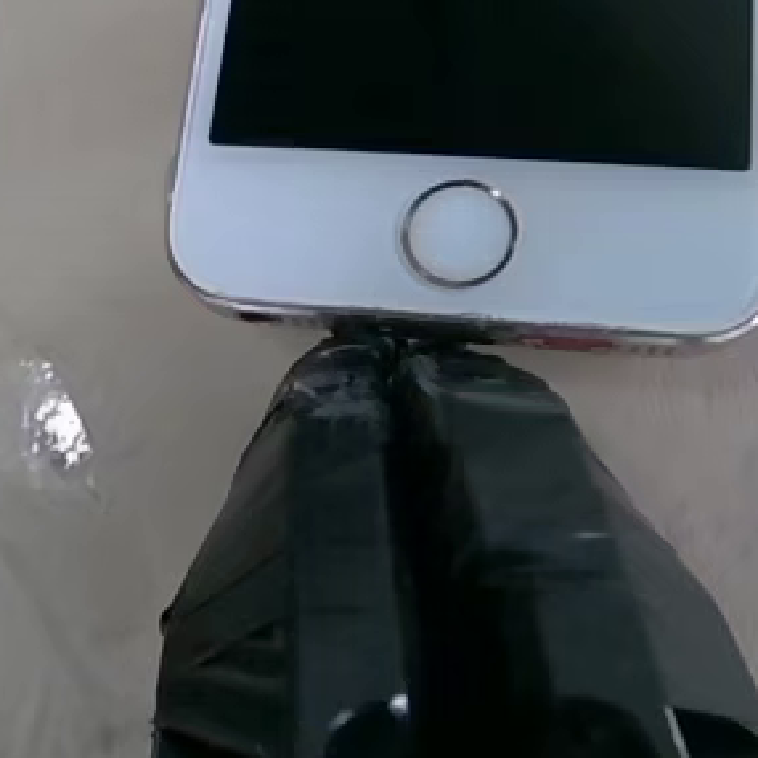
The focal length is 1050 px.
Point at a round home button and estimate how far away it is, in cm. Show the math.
Location: (462, 223)
Edge pixels: (401, 234), (518, 234)
Size in the image = 518 − 401 = 117 px
Real size ≈ 1.1 cm
Distance = focal length × real size / size in the image = 1050 × 1.1 / 117 = 9.9 cm
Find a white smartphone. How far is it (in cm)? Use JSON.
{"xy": [491, 86], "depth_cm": 9.7}
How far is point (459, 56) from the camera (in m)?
0.098
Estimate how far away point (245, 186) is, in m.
0.101
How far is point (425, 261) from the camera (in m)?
0.096
